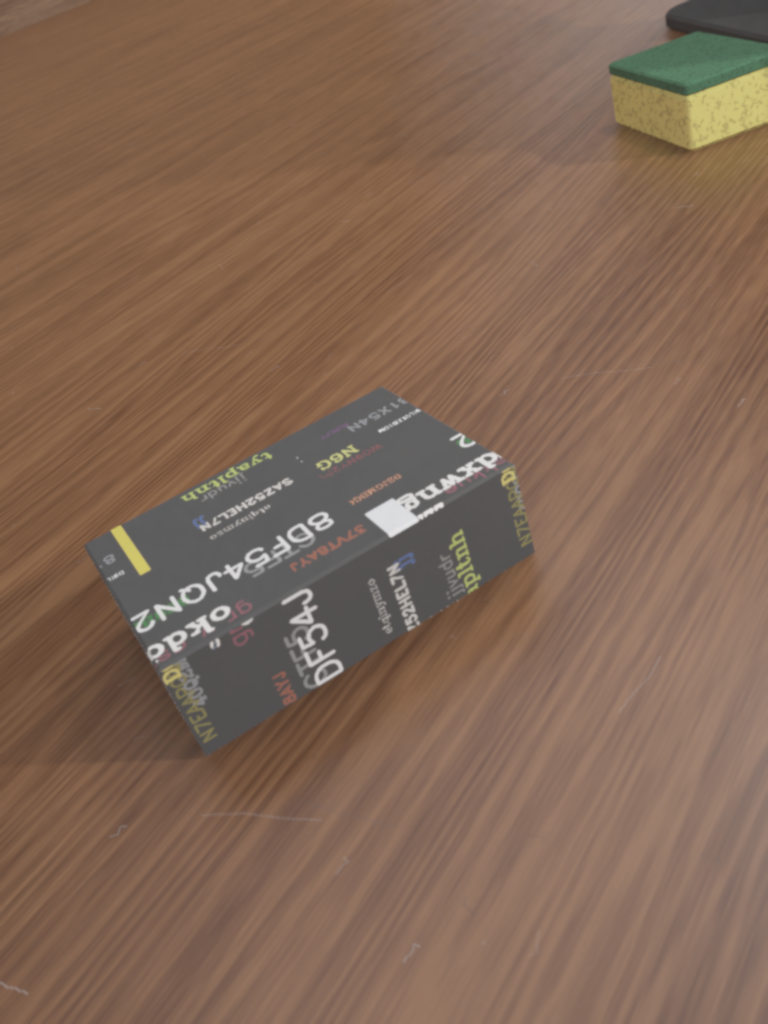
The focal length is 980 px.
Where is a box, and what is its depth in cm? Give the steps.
Position in the image: (310, 558)
Endpoints: (144, 651), (487, 449)
Size in the image = sqrt((487 - 144)**2 + (651 - 449)**2) = 398 px
Real size ~ 10.3 cm
Distance from the camera = focal length * real size / size in the image = 980 * 10.3 / 398 = 25.4 cm
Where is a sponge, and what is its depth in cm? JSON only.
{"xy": [693, 89], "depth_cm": 47.3}
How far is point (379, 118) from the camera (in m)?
0.72
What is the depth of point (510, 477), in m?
0.26
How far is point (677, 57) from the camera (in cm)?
51.3
